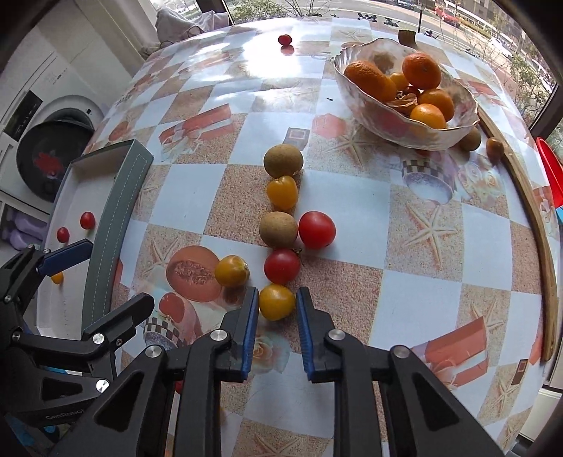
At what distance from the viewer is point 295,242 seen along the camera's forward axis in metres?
0.144

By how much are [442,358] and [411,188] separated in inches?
4.95

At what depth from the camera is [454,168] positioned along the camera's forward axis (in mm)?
130

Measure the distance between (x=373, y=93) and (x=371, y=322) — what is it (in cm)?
15.4

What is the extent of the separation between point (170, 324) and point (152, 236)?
0.261 feet

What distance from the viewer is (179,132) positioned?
203 millimetres

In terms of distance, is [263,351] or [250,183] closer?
[263,351]

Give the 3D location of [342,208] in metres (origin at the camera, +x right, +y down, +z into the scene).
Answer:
(0.046, -0.022, 0.143)

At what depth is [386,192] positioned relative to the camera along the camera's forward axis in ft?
0.455

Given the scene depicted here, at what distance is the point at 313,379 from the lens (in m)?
0.066

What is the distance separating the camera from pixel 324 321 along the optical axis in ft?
0.294

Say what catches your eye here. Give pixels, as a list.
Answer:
- lone red tomato [283,39]
- kiwi [470,140]
- washing machine [46,154]
- wooden strip [535,225]

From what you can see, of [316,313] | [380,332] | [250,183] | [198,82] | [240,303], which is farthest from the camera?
[198,82]

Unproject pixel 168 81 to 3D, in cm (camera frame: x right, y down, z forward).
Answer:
(-18.3, -27.2, 25.9)

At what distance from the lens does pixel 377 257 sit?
129 millimetres

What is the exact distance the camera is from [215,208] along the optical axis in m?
0.164

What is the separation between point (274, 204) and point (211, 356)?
4.07 inches

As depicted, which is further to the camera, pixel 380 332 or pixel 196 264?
pixel 196 264
